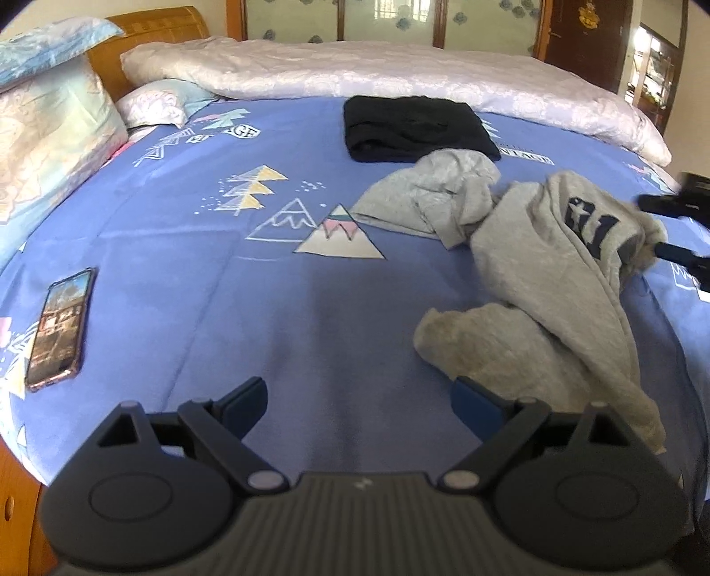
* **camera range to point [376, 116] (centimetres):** 42.9
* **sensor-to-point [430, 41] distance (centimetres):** 149.2
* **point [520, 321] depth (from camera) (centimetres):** 19.5
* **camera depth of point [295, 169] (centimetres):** 42.0
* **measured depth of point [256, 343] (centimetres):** 22.6
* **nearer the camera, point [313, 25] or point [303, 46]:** point [303, 46]
